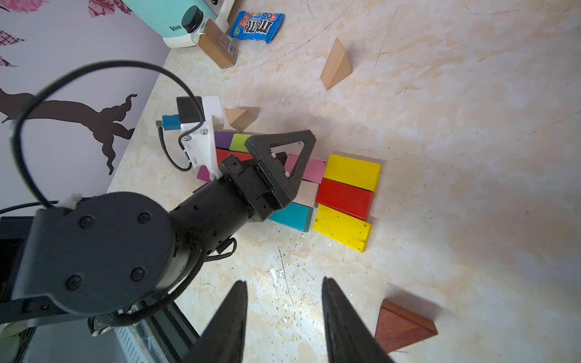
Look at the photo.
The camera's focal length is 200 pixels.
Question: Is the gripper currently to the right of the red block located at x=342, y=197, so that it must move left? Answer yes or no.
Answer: No

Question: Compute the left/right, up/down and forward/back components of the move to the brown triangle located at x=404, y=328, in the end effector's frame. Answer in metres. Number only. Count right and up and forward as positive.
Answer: (0.103, -0.100, 0.039)

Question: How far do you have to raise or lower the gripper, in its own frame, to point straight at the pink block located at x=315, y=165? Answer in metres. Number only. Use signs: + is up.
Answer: -0.023

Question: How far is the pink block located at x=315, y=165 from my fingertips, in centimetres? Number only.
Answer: 19.0

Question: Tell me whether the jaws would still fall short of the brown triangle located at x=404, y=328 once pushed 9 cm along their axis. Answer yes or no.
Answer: No

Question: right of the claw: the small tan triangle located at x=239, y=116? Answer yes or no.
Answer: No

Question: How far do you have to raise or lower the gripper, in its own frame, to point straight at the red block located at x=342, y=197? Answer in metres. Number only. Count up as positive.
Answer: -0.043

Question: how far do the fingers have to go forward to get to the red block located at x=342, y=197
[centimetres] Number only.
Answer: 14.4

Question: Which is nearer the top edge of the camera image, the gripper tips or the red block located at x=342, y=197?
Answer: The red block located at x=342, y=197

